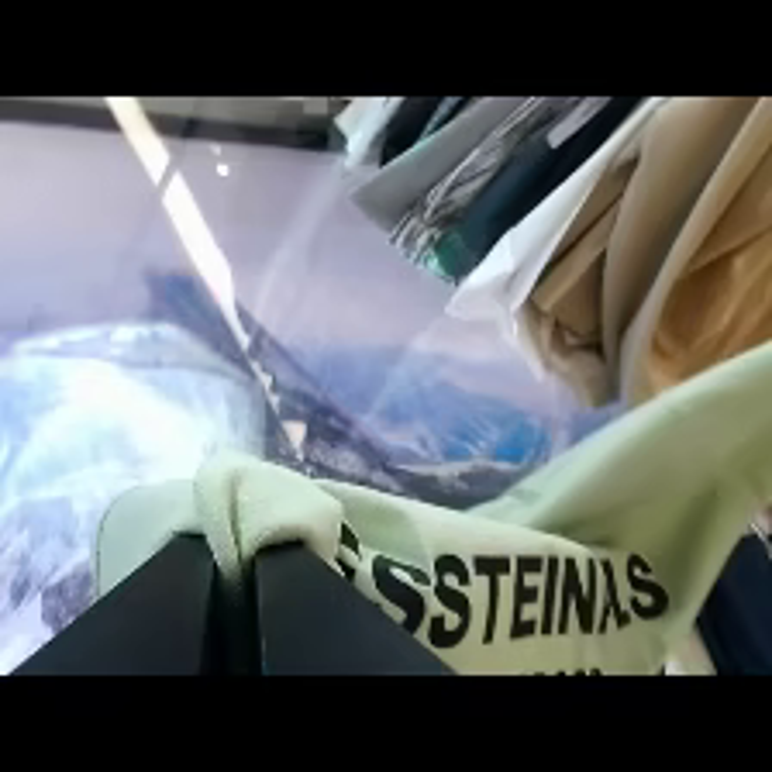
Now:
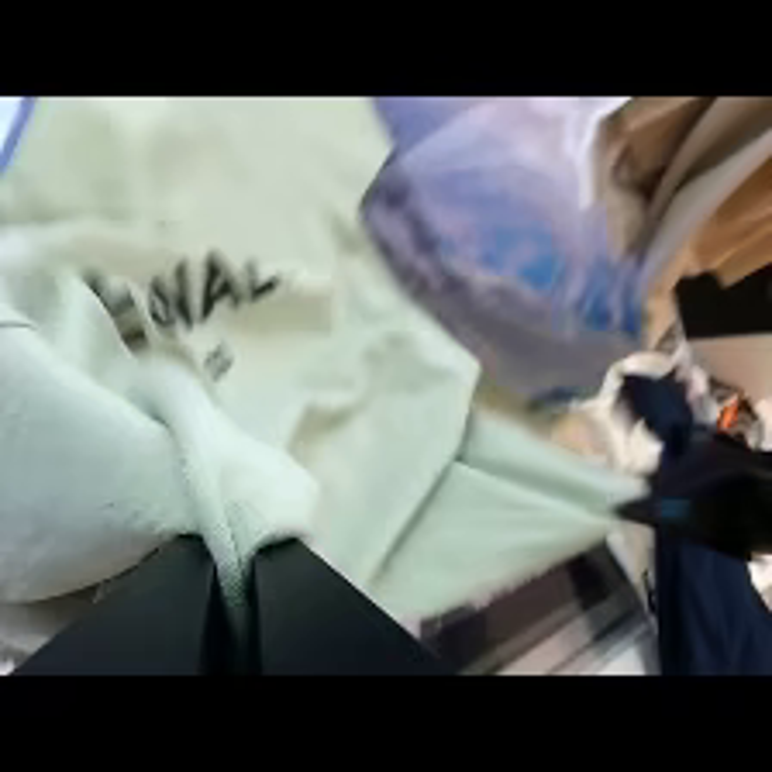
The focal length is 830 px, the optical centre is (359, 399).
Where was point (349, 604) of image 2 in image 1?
on the gripper
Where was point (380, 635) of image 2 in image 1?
on the gripper
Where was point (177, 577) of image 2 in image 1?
on the gripper
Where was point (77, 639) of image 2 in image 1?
on the gripper
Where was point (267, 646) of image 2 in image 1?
on the gripper
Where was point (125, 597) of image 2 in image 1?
on the gripper
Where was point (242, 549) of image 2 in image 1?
moved
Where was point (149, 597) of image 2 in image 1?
on the gripper
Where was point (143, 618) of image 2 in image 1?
on the gripper
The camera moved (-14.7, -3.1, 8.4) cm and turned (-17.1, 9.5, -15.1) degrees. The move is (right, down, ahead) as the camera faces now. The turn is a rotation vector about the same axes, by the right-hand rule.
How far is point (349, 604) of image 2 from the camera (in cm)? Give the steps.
In image 1: it moves with the camera, so can't triangulate
Estimated depth ~ 11.6 cm
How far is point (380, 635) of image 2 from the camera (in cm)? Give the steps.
In image 1: it moves with the camera, so can't triangulate
Estimated depth ~ 10.8 cm
